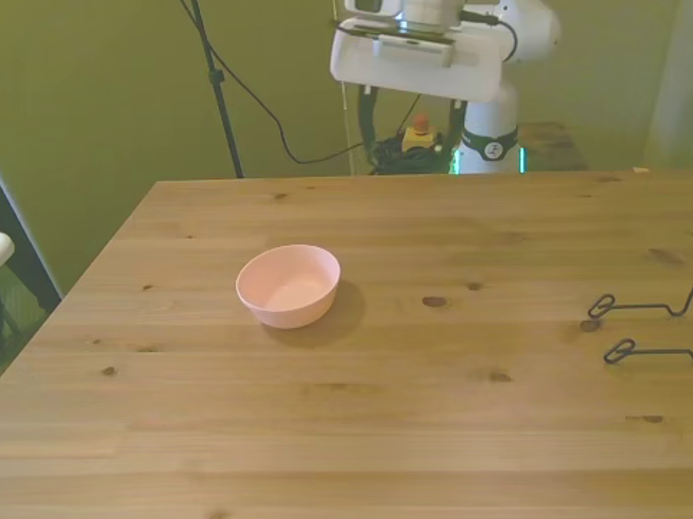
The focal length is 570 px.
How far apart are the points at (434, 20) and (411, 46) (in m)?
0.047
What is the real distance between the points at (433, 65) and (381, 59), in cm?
6.0
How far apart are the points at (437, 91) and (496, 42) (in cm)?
8.4
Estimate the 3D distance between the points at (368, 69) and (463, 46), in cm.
11.2
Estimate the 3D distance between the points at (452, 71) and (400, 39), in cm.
6.8
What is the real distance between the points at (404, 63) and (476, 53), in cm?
8.2
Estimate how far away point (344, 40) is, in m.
0.649
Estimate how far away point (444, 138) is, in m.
0.684
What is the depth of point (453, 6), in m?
0.613
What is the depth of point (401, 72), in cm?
65.5
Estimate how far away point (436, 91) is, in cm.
65.7
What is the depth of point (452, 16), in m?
0.617
